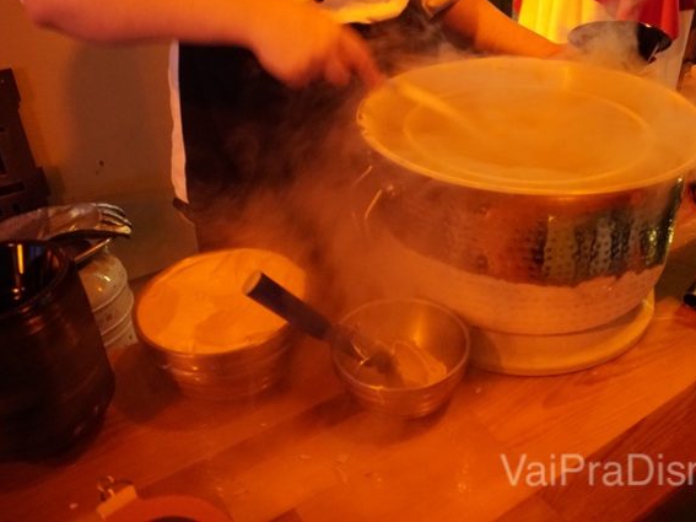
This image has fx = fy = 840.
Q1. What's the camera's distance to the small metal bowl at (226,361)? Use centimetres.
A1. About 86.1 cm.

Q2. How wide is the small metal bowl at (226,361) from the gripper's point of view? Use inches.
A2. About 7.2 in.

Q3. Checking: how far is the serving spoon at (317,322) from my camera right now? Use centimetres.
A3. About 86.0 cm.

